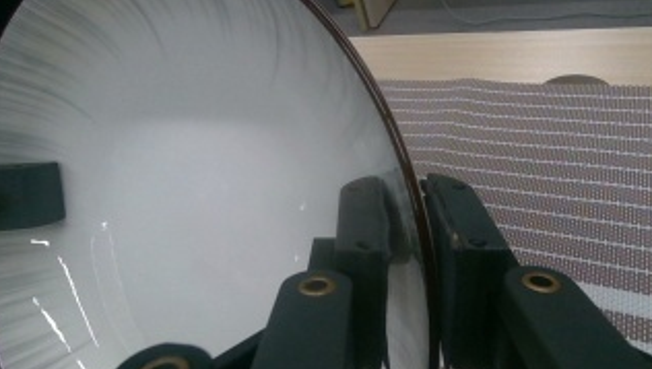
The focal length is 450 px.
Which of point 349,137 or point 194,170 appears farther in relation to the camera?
point 194,170

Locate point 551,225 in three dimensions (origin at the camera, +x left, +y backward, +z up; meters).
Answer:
(-0.119, -0.227, -0.022)

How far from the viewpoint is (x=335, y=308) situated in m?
0.063

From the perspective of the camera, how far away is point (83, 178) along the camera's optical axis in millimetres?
177

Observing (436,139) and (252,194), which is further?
(436,139)

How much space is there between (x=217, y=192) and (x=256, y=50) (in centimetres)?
5.6

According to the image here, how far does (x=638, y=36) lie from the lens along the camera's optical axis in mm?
309

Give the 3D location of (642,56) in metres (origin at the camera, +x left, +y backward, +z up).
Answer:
(-0.220, -0.293, 0.089)

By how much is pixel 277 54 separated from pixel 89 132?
0.097 metres

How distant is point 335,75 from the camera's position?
9.8 centimetres

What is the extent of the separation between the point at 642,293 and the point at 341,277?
0.187m

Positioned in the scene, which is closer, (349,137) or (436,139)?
(349,137)

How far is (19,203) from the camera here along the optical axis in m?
0.171

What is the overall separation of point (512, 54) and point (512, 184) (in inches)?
5.47

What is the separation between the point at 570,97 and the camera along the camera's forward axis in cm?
28.7

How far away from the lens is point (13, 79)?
0.552 ft

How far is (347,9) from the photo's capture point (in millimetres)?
1956

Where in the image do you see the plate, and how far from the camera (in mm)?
(180, 170), 164 mm
